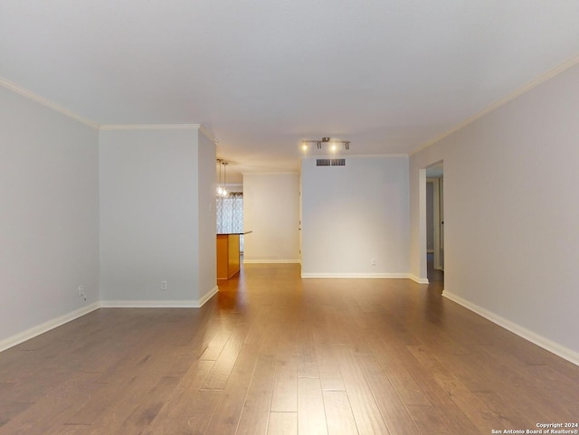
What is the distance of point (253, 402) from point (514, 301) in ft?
9.09

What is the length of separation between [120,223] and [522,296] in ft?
15.4

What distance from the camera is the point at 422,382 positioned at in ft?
6.91

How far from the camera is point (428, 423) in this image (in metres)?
1.68

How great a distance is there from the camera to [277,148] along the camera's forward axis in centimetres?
530

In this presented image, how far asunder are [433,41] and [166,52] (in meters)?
1.93

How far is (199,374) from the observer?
223 centimetres

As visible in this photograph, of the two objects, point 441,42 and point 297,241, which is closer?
point 441,42

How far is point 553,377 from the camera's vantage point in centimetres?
215

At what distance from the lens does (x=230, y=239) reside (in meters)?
6.15

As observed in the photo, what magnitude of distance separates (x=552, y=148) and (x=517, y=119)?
1.76 ft

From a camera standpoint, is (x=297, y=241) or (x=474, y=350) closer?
(x=474, y=350)

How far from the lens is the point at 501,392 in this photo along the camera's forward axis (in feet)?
6.48

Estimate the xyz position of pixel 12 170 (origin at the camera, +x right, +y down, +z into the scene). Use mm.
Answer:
(-2578, -437, 2832)

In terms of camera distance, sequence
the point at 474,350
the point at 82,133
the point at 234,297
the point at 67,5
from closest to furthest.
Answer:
1. the point at 67,5
2. the point at 474,350
3. the point at 82,133
4. the point at 234,297

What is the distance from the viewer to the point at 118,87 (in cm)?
285

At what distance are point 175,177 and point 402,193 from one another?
13.7 feet

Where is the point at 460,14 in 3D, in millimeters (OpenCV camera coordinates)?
(1043, -1245, 1863)

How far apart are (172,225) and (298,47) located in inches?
110

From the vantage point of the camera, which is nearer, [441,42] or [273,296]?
[441,42]

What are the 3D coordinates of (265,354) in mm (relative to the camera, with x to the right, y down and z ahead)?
(-203, 1164, 2578)

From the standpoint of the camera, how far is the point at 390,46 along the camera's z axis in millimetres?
2205

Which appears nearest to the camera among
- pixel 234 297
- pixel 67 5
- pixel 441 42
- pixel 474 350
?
pixel 67 5
